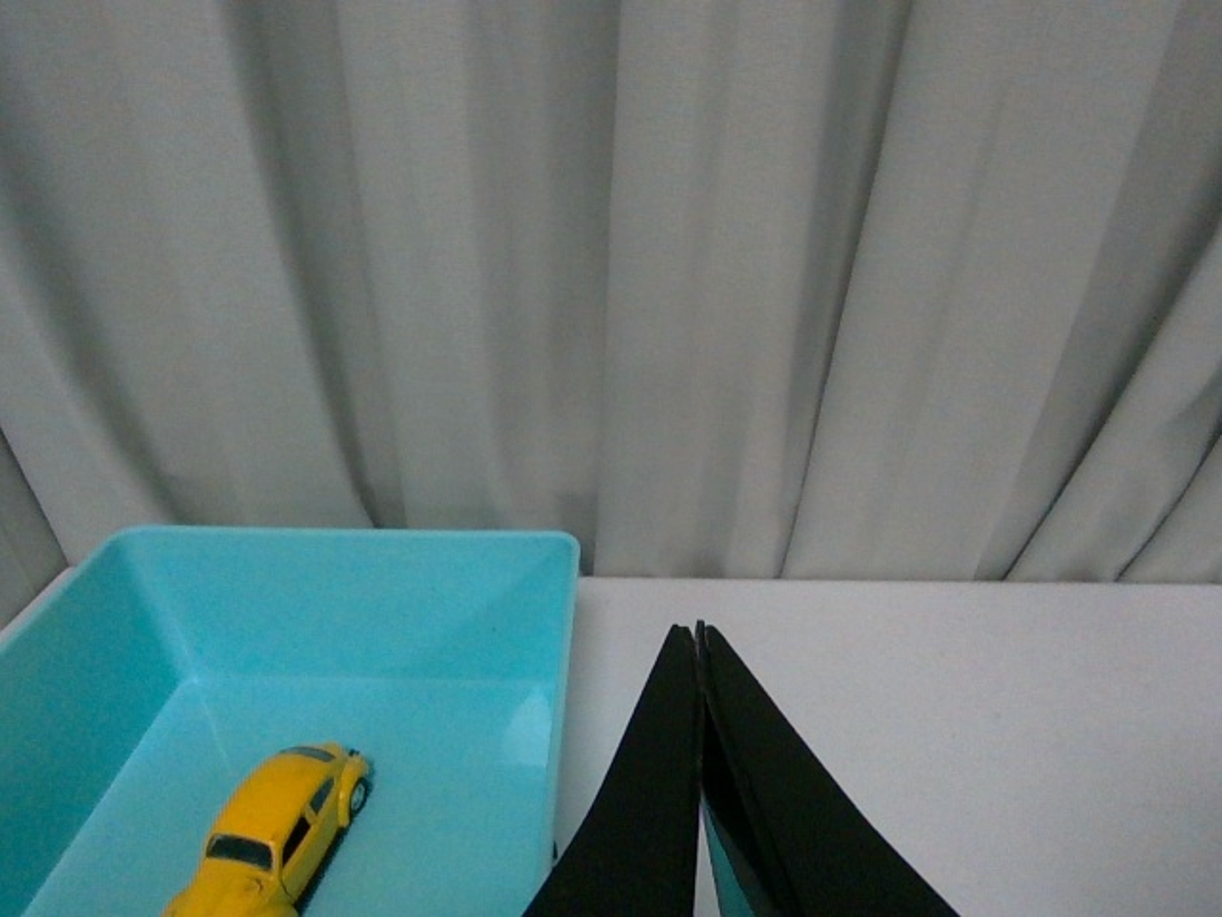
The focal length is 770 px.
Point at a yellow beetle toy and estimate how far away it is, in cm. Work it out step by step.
Position in the image: (268, 841)
Edges: (220, 811), (319, 868)
Span in the image = sqrt((319 - 220)^2 + (868 - 811)^2) = 114 px
Physical span ≈ 4.9 cm
Depth = focal length * physical span / span in the image = 770 * 4.9 / 114 = 33.1 cm
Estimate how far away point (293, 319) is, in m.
0.408
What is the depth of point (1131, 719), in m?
0.430
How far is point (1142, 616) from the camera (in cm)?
49.9
